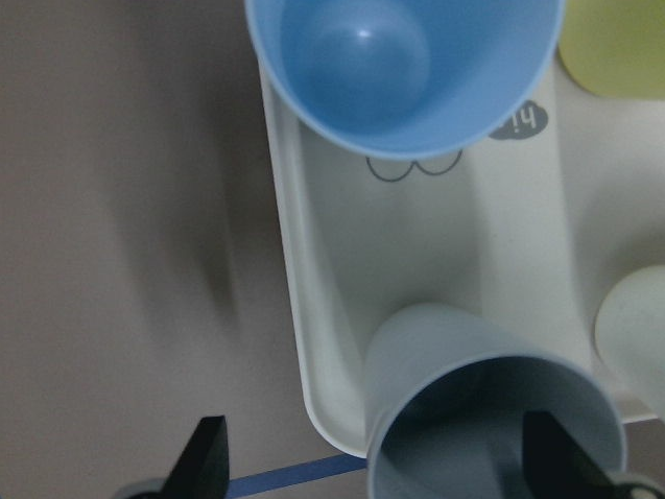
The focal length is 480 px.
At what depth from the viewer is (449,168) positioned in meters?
0.206

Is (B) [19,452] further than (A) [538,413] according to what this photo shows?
Yes

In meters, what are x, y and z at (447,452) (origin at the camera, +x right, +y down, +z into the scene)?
(0.046, 0.081, 0.192)

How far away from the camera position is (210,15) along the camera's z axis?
18.8 cm

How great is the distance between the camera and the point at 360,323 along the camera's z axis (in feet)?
0.704

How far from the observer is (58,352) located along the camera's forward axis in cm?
20.8

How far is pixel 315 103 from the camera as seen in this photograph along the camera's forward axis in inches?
7.61

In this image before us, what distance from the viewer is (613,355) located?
0.204 m

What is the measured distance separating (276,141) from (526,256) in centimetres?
12.0

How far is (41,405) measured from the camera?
8.31 inches

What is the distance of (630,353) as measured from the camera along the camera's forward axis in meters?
0.191

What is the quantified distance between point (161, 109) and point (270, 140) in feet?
0.147

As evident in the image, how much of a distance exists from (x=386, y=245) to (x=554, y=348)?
0.094 metres

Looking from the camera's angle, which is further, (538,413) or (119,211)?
(119,211)

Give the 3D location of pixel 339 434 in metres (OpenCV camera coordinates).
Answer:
(0.003, 0.084, 0.218)

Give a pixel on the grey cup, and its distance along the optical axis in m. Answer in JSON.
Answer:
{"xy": [468, 418], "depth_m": 0.207}

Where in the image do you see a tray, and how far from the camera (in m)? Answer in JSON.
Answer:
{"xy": [312, 313], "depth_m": 0.211}

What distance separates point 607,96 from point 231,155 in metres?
0.154
